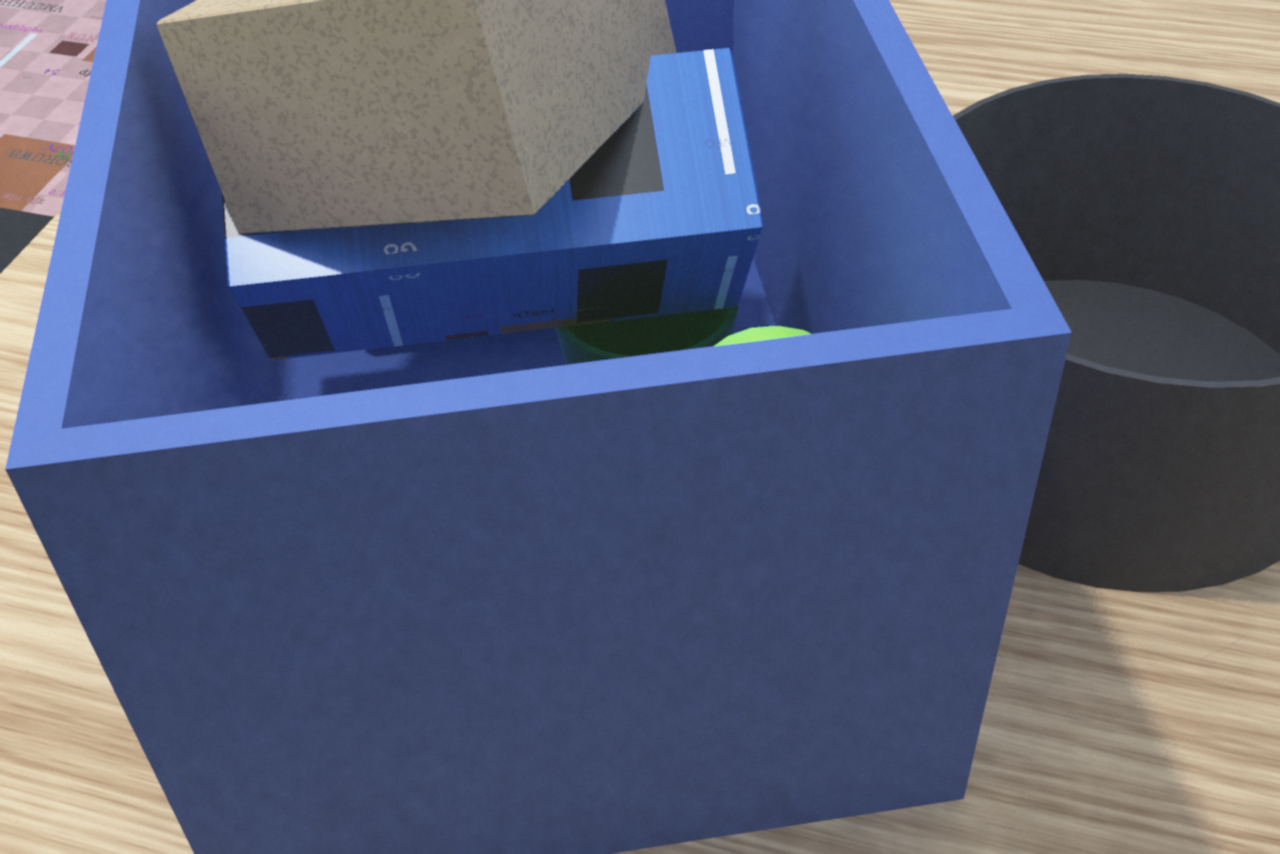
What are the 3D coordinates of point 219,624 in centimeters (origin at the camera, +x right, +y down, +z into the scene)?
(-11.3, 5.3, 39.6)

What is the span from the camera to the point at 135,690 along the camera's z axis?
1.344ft

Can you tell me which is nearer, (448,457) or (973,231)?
(448,457)

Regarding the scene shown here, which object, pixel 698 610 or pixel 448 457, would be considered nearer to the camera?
pixel 448 457

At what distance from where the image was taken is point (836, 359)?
1.190 ft

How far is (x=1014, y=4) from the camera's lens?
913mm

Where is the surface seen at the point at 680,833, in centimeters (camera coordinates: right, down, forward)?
(1.4, 14.1, 50.9)

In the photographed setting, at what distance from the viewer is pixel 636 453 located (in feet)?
1.226

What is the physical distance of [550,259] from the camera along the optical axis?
20.54 inches

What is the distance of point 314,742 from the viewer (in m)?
0.440

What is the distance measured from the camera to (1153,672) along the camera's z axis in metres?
0.558

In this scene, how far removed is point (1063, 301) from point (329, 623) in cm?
43.4

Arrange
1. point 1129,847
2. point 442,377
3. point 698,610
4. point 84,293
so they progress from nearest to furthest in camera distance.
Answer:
point 84,293
point 698,610
point 1129,847
point 442,377

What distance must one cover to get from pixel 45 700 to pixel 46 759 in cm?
2.8

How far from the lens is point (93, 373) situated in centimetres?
38.8

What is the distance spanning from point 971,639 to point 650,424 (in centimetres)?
14.8

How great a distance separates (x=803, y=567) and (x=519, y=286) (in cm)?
17.9

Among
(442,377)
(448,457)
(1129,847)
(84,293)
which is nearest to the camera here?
(448,457)

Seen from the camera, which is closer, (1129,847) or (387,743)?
(387,743)

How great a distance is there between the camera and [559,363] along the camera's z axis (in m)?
0.688

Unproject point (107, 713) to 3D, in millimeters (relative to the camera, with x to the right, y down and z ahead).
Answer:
(-203, 109, 560)

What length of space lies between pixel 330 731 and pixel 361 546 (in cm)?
8.3

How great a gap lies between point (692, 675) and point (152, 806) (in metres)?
0.219
